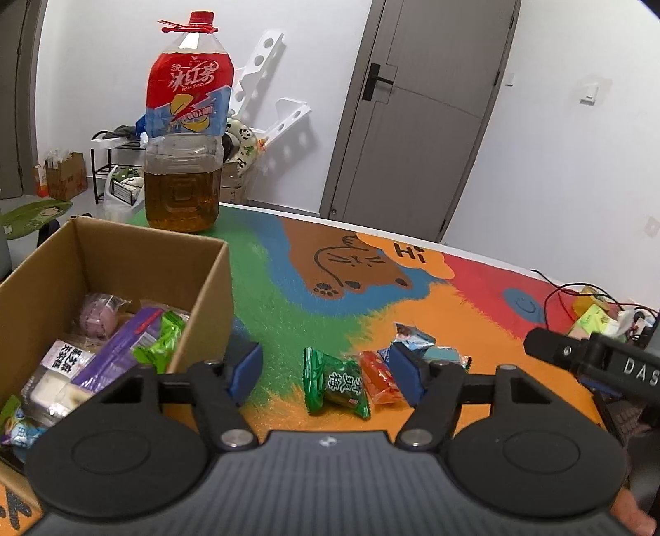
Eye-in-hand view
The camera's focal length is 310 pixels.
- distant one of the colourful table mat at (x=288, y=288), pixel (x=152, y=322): The colourful table mat at (x=288, y=288).
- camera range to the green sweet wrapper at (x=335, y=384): 21.8 centimeters.
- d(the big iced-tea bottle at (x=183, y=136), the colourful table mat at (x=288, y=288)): 21.9 centimeters.
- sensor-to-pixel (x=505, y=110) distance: 135.2 centimeters.
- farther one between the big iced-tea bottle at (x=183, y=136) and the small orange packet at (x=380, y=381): The big iced-tea bottle.
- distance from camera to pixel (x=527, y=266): 112.5 centimeters.
